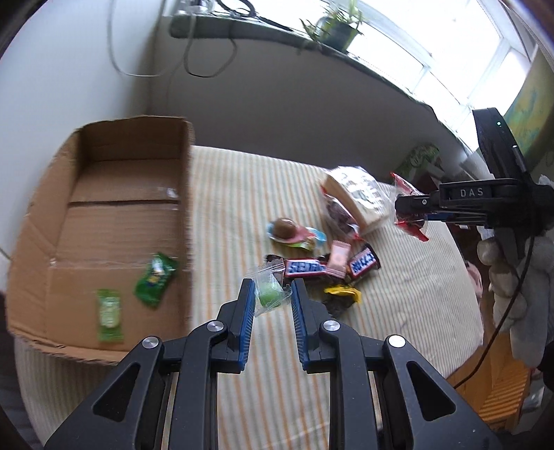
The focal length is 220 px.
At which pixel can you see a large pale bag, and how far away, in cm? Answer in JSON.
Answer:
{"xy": [359, 196], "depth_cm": 30.1}

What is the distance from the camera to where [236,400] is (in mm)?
141

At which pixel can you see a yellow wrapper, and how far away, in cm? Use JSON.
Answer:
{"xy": [344, 293], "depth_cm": 21.3}

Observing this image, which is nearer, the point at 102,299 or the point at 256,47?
the point at 102,299

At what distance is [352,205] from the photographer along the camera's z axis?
292 mm

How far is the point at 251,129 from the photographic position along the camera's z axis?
671 mm

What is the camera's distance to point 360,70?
0.494m

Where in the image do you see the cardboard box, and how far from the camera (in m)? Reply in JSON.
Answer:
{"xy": [102, 221], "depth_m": 0.185}

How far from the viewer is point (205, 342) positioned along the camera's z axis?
0.065 metres

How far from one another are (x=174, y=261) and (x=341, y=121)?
70.3 centimetres

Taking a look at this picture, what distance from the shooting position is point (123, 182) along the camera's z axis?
0.218 m

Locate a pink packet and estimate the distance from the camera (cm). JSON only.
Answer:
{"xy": [338, 259], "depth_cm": 24.4}

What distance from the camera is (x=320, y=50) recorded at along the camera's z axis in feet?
1.464

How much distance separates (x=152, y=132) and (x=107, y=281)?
183 millimetres

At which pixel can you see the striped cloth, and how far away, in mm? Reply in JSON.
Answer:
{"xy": [235, 193], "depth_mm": 275}

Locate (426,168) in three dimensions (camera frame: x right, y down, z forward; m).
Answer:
(0.651, -0.246, 0.743)

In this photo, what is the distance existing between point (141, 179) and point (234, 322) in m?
0.238

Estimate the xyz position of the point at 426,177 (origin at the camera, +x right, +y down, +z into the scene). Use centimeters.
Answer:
(66.0, -21.1, 75.9)

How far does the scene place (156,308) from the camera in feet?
0.531

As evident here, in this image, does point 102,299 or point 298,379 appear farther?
point 298,379

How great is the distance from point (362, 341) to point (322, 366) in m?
0.018

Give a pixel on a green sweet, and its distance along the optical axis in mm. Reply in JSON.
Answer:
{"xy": [268, 293], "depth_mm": 115}
